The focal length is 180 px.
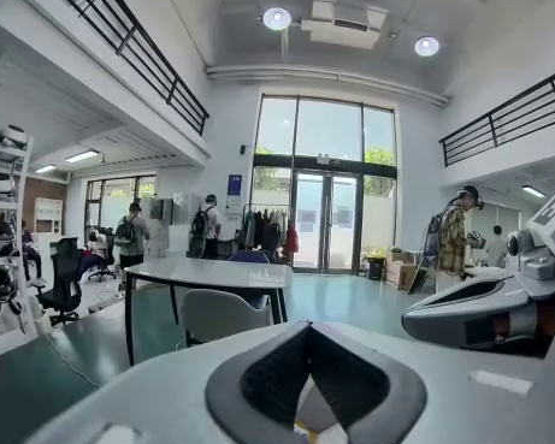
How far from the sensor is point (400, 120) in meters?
3.64

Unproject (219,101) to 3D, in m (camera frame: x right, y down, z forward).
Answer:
(-1.526, -3.037, 4.194)

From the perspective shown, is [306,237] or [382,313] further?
[306,237]

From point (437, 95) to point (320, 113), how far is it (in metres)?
3.04

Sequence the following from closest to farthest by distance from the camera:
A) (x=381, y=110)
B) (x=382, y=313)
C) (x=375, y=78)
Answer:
(x=382, y=313)
(x=375, y=78)
(x=381, y=110)

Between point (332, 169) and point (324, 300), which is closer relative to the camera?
point (324, 300)

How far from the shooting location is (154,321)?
1.68 metres

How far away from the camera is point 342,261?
3943mm

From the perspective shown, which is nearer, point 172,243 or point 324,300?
point 324,300

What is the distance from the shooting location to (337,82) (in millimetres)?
3792

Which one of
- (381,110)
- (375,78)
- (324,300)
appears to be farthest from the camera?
(381,110)

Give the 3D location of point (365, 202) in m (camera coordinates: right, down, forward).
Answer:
(2.042, -0.477, 3.951)

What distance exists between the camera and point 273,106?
4334 mm

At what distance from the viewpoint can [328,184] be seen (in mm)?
4076

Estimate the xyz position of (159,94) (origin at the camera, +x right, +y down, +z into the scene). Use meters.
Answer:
(-2.021, -2.125, 2.525)

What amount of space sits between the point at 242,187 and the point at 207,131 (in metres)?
1.73

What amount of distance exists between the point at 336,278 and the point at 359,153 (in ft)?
10.01

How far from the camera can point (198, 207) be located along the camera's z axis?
12.988 ft

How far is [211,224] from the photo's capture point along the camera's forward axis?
3.35 metres

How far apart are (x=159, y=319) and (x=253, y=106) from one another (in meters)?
4.56

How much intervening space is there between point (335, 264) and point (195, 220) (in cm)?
306.2

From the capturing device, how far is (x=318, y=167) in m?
4.10

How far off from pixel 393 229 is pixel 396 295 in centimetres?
185.3
